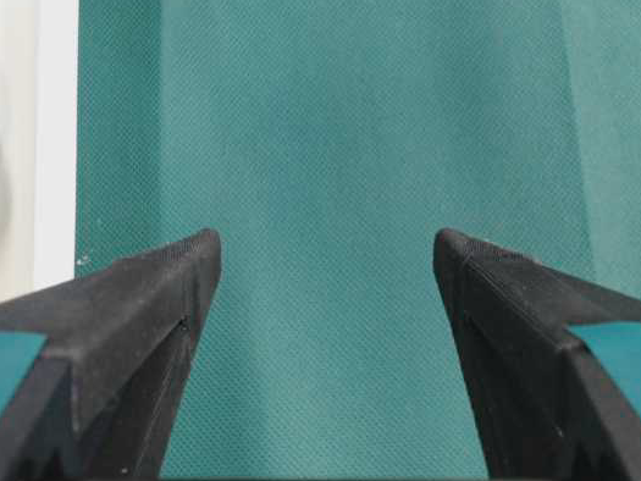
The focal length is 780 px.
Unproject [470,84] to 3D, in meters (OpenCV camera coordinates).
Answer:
(0.047, -0.049, 0.243)

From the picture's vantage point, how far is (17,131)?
0.802ft

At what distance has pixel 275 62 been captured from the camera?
0.247 m

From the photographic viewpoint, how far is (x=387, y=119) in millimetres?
242

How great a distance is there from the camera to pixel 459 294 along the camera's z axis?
14.4cm

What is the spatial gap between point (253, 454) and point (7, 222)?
10.4 centimetres

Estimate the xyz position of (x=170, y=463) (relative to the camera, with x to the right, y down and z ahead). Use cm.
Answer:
(-4.4, 6.5, 22.7)

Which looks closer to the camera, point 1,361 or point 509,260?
point 1,361

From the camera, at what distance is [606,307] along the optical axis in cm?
10.8

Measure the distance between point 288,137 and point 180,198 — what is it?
3.9 cm

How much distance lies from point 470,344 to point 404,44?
0.434 feet

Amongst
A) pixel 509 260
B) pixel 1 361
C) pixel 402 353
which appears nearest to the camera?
pixel 1 361

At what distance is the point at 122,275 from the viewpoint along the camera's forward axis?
0.437ft

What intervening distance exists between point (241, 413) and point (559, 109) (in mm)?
134

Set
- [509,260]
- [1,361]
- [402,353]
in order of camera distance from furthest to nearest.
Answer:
1. [402,353]
2. [509,260]
3. [1,361]

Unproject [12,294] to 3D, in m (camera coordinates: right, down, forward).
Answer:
(-0.095, 0.017, 0.237)

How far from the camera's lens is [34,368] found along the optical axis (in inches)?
3.75

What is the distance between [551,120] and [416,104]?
0.136 ft

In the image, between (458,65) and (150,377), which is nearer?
(150,377)

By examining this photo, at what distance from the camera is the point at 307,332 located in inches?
9.13

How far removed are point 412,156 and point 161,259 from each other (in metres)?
0.114

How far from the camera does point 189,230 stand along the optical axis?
23.8 cm
